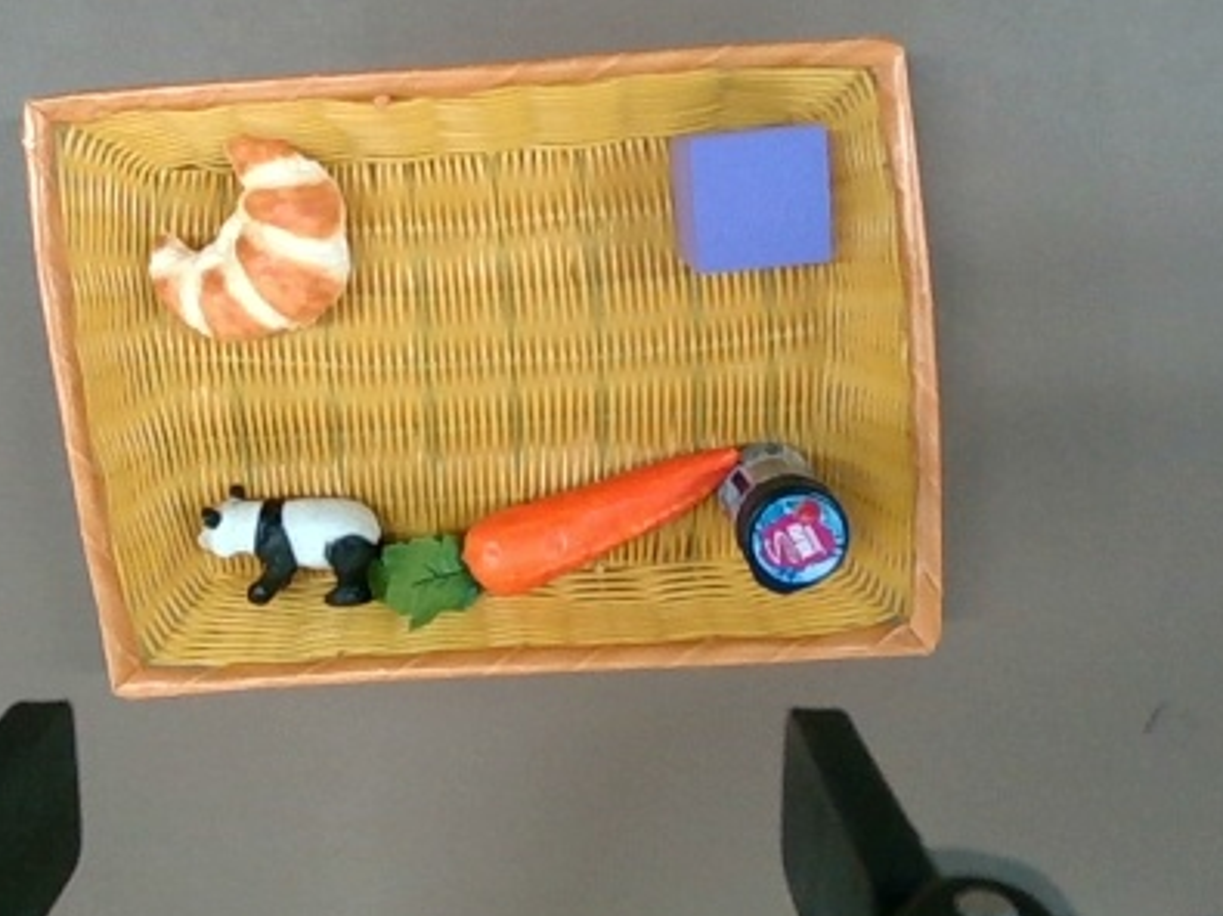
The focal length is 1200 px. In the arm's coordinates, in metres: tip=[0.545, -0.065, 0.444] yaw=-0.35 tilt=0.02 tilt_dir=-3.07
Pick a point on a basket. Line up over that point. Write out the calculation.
Basket: at (527, 345)
Where the gripper would land: (506, 362)
Offset right in the picture ~ 0.011 m
Offset up in the picture ~ 0.009 m
Picture right, in the arm's axes = (cos(yaw), sin(yaw)) = (cos(-0.35), sin(-0.35)) = (0.939, -0.343)
Picture up, in the arm's axes = (-sin(yaw), cos(yaw)) = (0.343, 0.939)
Move = offset right * picture right + offset up * picture up = 0.011 * (0.939, -0.343) + 0.009 * (0.343, 0.939) = (0.013, 0.005) m
New position = tip + move = (0.545, -0.065) + (0.013, 0.005) = (0.558, -0.060) m
Distance to move = sqrt(0.013**2 + 0.005**2) = 0.014 m
Lined up already (within 0.02 m)? 0.014 < 0.02, so yes
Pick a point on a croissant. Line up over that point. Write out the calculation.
Croissant: at (270, 273)
Where the gripper would land: (506, 362)
Offset right in the picture ~ -0.106 m
Offset up in the picture ~ 0.050 m
Picture right, in the arm's axes = (cos(yaw), sin(yaw)) = (cos(-0.35), sin(-0.35)) = (0.939, -0.343)
Picture up, in the arm's axes = (-sin(yaw), cos(yaw)) = (0.343, 0.939)
Move = offset right * picture right + offset up * picture up = -0.106 * (0.939, -0.343) + 0.050 * (0.343, 0.939) = (-0.082, 0.083) m
New position = tip + move = (0.545, -0.065) + (-0.082, 0.083) = (0.463, 0.018) m
Distance to move = sqrt((-0.082)**2 + 0.083**2) = 0.117 m
Lined up already (within 0.02 m)? 0.117 >= 0.02, so no
